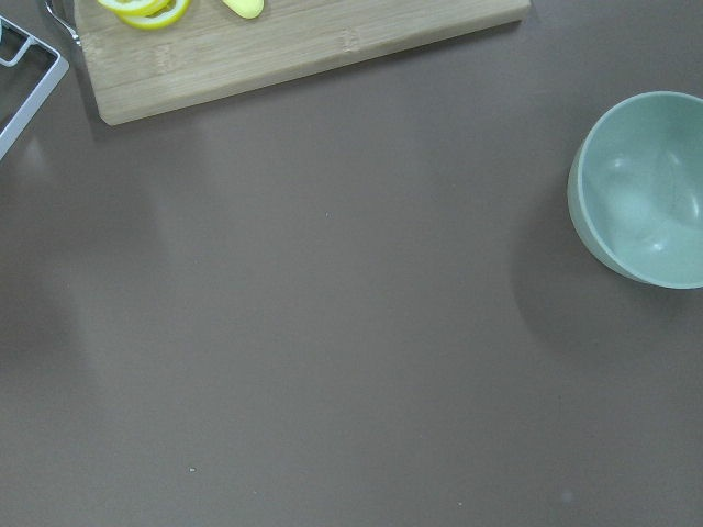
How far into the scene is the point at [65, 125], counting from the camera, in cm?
about 36.6 cm
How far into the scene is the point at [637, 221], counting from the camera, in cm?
about 38.5 cm
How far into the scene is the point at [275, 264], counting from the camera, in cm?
about 36.6 cm
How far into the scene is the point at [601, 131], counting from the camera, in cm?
about 35.5 cm
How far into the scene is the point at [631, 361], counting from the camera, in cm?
about 37.7 cm
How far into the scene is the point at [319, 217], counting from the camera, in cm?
about 37.2 cm
